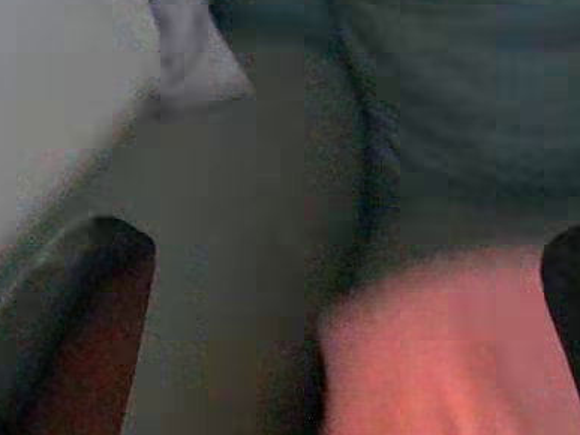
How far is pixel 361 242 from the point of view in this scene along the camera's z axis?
479 millimetres

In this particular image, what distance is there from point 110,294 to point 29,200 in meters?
0.280

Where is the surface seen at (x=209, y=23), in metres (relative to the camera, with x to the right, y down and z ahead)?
(-0.067, -0.160, 0.504)

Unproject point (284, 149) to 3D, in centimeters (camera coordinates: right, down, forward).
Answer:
(-0.4, -4.8, 42.6)

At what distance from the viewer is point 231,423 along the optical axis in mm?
263

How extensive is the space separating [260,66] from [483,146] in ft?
0.642

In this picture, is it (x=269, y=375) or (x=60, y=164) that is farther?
(x=60, y=164)

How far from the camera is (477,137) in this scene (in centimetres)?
49.3

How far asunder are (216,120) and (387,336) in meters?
0.213

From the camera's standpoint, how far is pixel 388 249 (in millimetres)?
484

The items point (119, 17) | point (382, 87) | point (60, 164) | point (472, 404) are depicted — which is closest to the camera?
point (472, 404)

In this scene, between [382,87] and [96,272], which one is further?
[382,87]

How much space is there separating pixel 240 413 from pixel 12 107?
7.92 inches

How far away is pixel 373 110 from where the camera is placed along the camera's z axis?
548 mm

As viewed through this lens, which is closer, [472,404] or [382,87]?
[472,404]

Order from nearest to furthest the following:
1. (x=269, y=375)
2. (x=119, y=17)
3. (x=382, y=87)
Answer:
(x=269, y=375), (x=119, y=17), (x=382, y=87)

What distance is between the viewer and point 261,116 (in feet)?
1.467

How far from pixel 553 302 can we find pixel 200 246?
0.244 meters

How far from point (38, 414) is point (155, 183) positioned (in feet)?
1.003

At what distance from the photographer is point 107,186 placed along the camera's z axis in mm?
356

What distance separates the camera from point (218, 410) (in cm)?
26.1

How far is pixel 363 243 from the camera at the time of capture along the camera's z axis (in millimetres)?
483

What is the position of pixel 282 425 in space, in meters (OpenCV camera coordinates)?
(-0.003, 0.099, 0.290)
